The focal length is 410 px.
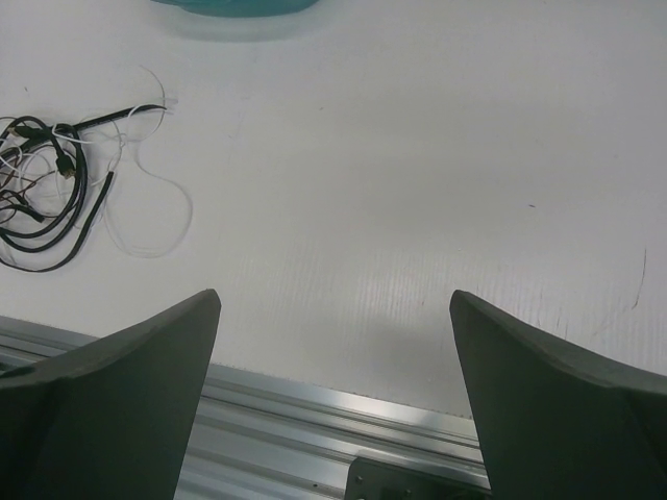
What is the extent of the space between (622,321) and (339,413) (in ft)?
0.81

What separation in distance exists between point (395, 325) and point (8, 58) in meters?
0.58

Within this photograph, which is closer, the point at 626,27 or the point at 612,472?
the point at 612,472

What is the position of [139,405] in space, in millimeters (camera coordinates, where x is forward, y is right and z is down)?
(91, -45, 36)

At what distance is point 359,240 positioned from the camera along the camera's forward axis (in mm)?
375

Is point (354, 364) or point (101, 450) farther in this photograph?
point (354, 364)

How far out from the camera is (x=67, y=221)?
45.3cm

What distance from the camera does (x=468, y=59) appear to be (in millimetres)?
383

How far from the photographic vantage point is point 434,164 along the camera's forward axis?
0.37 m

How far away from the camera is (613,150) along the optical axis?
343 millimetres

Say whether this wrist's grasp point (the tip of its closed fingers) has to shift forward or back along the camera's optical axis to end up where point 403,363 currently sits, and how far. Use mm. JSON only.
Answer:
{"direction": "forward", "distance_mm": 202}

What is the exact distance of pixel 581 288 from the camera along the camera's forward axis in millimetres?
330

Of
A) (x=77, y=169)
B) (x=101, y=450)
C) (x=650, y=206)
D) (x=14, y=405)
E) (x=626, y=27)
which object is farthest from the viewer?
(x=77, y=169)

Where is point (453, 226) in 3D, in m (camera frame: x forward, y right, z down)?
(0.359, 0.104, -0.020)

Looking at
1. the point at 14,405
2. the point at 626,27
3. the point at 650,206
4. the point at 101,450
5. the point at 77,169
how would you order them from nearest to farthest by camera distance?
the point at 14,405
the point at 101,450
the point at 650,206
the point at 626,27
the point at 77,169

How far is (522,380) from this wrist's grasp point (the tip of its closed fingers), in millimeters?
73

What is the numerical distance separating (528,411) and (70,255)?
482 millimetres

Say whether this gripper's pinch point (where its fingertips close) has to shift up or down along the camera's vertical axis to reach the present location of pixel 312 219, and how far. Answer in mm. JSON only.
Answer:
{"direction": "up", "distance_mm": 47}

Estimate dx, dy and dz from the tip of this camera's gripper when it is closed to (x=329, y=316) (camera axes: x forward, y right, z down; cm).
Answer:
(22.1, -0.4, 4.3)

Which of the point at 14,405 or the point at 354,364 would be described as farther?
the point at 354,364

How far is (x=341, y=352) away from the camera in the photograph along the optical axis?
0.36 m

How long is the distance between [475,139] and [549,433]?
1.080ft

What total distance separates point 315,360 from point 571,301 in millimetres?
223

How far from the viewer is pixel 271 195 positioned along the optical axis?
40.2cm

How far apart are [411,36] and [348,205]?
0.592 ft

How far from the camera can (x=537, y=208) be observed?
0.35 metres

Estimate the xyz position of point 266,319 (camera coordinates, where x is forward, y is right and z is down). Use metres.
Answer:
(0.383, -0.066, 0.066)
